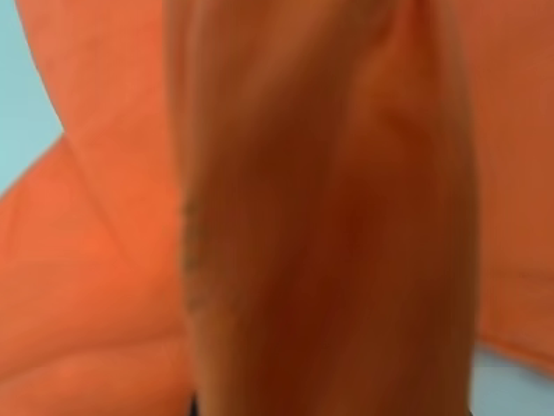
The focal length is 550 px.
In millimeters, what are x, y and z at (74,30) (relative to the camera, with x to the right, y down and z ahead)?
(-63, -55, 174)

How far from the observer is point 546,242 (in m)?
0.147

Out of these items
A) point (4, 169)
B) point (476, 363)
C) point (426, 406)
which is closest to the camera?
point (426, 406)

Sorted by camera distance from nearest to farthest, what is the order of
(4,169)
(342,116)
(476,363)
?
(342,116), (476,363), (4,169)

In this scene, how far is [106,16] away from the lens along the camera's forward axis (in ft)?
0.559

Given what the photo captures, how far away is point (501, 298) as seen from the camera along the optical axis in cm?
14.4

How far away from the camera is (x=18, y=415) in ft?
0.459

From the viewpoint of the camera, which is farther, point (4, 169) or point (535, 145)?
point (4, 169)

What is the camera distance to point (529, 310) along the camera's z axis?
14.4 cm

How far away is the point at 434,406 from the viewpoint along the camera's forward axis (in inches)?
3.12

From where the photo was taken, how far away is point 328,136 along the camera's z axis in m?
0.112

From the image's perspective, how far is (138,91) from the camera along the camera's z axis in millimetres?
165

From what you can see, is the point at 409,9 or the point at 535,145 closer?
the point at 409,9

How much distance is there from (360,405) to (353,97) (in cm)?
6.2

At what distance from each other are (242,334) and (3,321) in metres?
0.096

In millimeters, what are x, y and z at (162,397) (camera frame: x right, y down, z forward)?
(-30, 50, 141)

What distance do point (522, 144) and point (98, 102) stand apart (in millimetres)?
124

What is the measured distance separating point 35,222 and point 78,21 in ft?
0.210

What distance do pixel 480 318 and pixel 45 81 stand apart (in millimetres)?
154

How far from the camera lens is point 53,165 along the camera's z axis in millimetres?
176

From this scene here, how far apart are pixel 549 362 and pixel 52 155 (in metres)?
0.158

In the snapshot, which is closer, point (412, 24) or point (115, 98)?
point (412, 24)

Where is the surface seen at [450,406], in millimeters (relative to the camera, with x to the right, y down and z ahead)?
(25, 29, 80)
